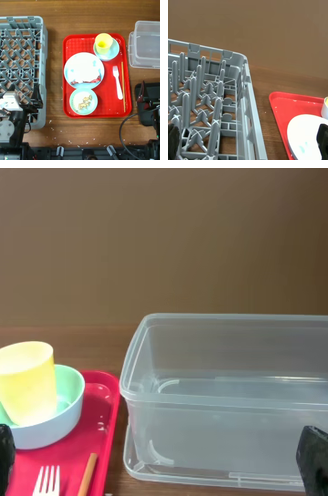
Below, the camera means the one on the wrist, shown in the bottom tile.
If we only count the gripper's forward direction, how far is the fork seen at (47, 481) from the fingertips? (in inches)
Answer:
5.0 in.
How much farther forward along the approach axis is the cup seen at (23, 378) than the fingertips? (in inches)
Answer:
7.6 in.
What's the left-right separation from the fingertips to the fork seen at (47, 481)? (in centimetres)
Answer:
Left 10.7 cm.
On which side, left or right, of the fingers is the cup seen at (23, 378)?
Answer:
Left.
